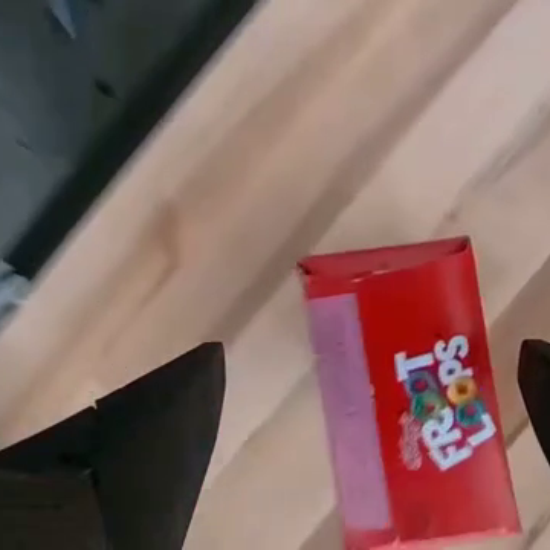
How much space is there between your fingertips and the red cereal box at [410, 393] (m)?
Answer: 0.010 metres.
